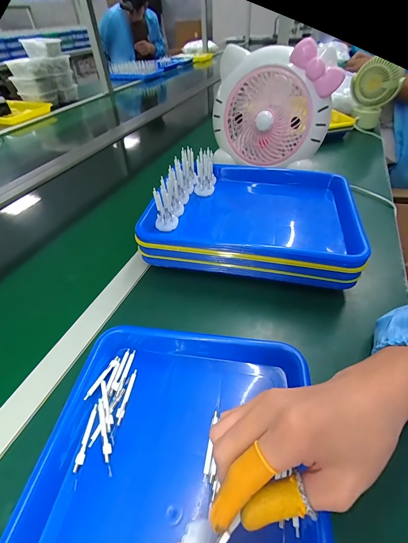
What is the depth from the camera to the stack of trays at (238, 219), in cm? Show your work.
Edges: (137, 221), (371, 251)
Real span parallel to the image plane ≈ 40.9 cm
Span in pixels = √((371 - 137)² + (251 - 221)²) = 236 px
Focal length ≈ 270 px
Depth = focal length · real span / span in pixels = 270 · 40.9 / 236 = 46.8 cm
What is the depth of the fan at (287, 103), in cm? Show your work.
Edges: (220, 76), (345, 76)
Real span parallel to the image plane ≈ 26.2 cm
Span in pixels = 345 - 220 = 125 px
Depth = focal length · real span / span in pixels = 270 · 26.2 / 125 = 56.6 cm
